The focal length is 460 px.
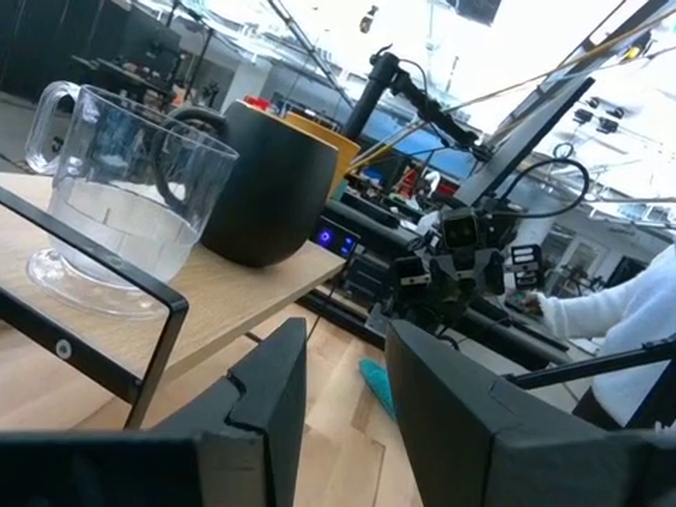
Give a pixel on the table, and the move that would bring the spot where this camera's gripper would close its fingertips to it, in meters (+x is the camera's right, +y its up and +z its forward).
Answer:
[254,299], offset (-0.057, -0.009, 0.181)

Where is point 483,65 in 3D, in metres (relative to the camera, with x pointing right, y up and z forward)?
(1.328, 1.726, 4.286)

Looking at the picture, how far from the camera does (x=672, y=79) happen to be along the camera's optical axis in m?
4.141

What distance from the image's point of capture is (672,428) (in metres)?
0.740

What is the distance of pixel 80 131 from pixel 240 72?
469.6 centimetres

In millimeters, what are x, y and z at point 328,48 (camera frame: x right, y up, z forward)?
(-96, 1967, 4392)

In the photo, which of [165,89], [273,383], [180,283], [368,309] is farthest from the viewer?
[165,89]

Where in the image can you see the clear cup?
(127, 197)

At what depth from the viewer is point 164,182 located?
0.642 ft

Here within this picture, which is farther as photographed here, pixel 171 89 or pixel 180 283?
pixel 171 89

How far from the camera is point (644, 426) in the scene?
73.7 cm

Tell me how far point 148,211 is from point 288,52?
461.4 cm

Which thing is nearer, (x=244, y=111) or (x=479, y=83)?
(x=244, y=111)

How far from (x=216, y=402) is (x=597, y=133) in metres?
5.119

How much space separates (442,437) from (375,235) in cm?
105.7

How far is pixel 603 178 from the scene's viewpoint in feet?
14.783

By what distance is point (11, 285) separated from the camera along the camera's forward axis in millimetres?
172

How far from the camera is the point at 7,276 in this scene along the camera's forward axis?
0.576ft

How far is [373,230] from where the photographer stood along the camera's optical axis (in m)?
1.127
